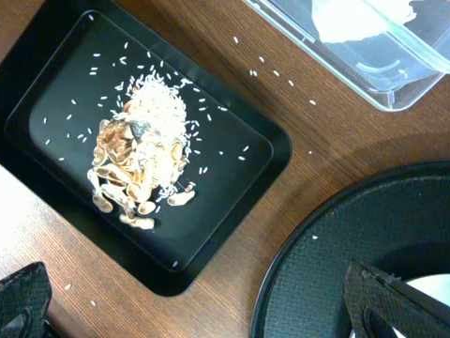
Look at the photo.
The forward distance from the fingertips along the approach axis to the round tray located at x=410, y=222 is 169 mm.
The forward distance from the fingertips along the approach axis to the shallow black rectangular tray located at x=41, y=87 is 260 mm.
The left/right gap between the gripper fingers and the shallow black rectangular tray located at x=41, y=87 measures 170 mm left.
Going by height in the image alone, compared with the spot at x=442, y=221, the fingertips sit lower.
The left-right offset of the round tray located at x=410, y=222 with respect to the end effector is 203 mm right.
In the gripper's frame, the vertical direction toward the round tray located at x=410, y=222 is down.
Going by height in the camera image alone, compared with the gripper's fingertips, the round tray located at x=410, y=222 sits higher.
